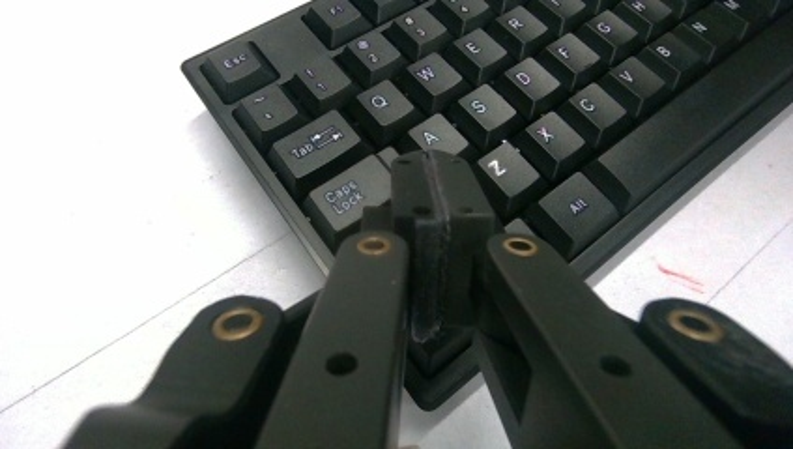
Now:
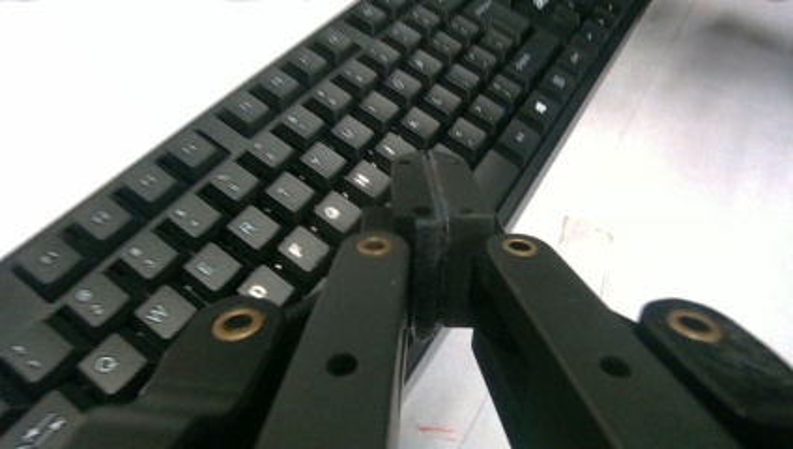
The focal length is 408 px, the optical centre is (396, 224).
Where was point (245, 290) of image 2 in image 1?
[511, 74]
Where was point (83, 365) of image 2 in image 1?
[359, 97]
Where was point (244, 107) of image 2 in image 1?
out of view
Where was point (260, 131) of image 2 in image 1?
out of view
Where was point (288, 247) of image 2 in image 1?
[557, 48]
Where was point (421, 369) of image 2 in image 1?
[669, 215]
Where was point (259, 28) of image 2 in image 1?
out of view
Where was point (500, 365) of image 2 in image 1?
on the gripper
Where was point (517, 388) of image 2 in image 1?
on the gripper
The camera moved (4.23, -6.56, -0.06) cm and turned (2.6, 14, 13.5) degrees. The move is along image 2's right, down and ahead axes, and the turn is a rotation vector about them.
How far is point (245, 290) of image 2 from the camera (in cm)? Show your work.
Same point in image 1: (511, 74)
Lens distortion: small
With the camera's turn undone = (511, 74) rotated by (-2.6, -14, -13.5) degrees = (374, 88)
Disparity in y = 88 − 290 = -202 px
Pixels from centre = 88 − 224 = -136 px
Depth = (focal length × move down − pixels from centre × move ahead) ÷ disparity = (408 × (-6.56) − (-136) × (-0.06)) ÷ (-202) = (-2676.48 − 8.16) ÷ (-202) = -2684.64 ÷ (-202) = 13.3 cm
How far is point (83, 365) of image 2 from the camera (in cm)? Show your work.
Same point in image 1: (359, 97)
Lens distortion: small
With the camera's turn undone = (359, 97) rotated by (-2.6, -14, -13.5) degrees = (227, 134)
Disparity in y = 134 − 365 = -231 px
Pixels from centre = 134 − 224 = -90 px
Depth = (focal length × move down − pixels from centre × move ahead) ÷ disparity = (408 × (-6.56) − (-90) × (-0.06)) ÷ (-231) = (-2676.48 − 5.4) ÷ (-231) = -2681.88 ÷ (-231) = 11.6 cm
